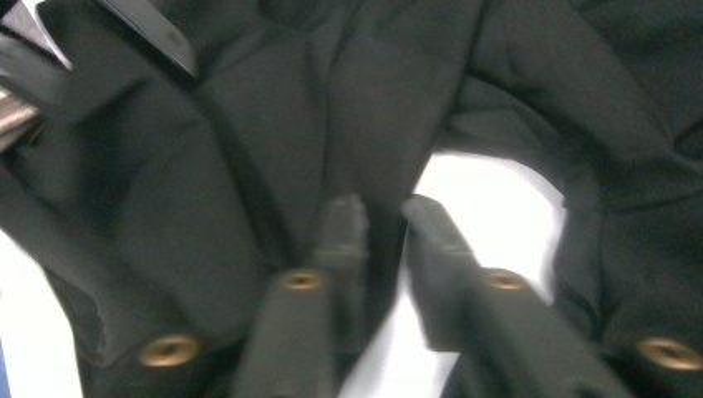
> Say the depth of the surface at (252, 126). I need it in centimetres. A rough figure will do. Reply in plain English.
From where the picture was taken, the surface at (252, 126) is about 15 cm away.
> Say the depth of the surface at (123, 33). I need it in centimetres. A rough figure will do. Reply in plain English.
From where the picture was taken, the surface at (123, 33) is about 14 cm away.
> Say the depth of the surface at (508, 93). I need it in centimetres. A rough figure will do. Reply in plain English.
From where the picture was taken, the surface at (508, 93) is about 14 cm away.
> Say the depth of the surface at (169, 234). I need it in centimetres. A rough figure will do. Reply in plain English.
From where the picture was taken, the surface at (169, 234) is about 16 cm away.
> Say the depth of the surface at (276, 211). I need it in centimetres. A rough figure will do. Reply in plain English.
From where the picture was taken, the surface at (276, 211) is about 15 cm away.
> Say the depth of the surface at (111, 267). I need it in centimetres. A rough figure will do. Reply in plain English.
From where the picture was taken, the surface at (111, 267) is about 17 cm away.
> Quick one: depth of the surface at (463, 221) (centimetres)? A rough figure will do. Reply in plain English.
Measured from the camera, the surface at (463, 221) is 13 cm away.
